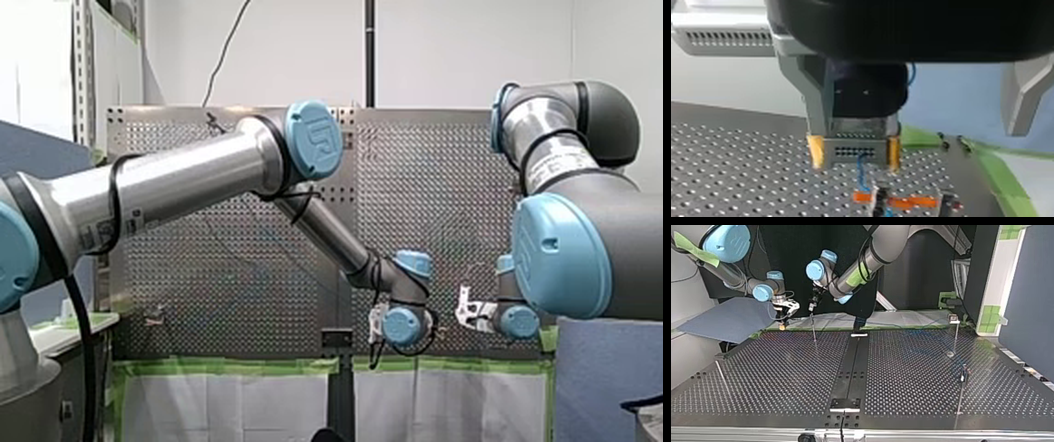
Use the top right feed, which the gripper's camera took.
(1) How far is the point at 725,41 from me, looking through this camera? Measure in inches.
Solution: roughly 9.9 inches
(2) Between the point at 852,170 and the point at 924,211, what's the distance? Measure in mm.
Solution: roughly 97 millimeters
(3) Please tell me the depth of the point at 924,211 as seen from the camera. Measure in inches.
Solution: roughly 19.2 inches
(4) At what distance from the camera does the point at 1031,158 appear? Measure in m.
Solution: roughly 0.672 meters
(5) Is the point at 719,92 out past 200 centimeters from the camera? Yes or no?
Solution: no
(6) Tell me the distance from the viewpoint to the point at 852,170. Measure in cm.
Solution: roughly 54.4 centimeters
